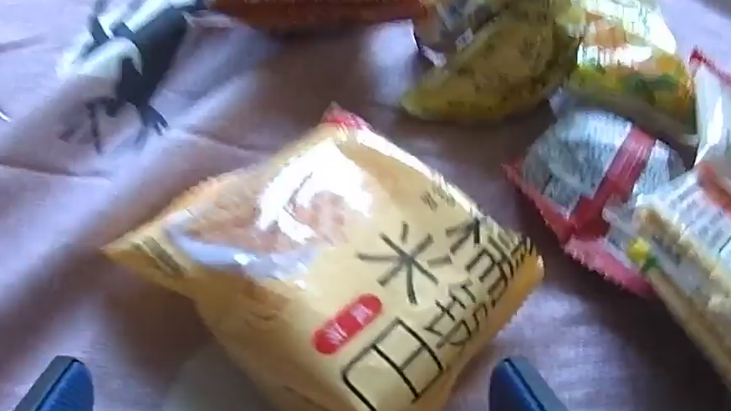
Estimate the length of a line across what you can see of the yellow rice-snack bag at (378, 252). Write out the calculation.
Real span ≈ 6.4 cm
Endpoints: (242, 367), (456, 188)
Apparent span = sqrt((456 - 242)^2 + (367 - 188)^2) = 279 px
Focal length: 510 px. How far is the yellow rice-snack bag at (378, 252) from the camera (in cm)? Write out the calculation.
Depth = focal length * real span / apparent span = 510 * 6.4 / 279 = 11.7 cm
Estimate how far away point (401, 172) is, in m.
0.12
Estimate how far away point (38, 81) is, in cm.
17.6
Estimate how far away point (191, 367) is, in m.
0.12
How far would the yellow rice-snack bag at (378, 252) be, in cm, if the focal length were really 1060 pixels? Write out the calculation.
Depth = focal length * real span / apparent span = 1060 * 6.4 / 279 = 24.3 cm
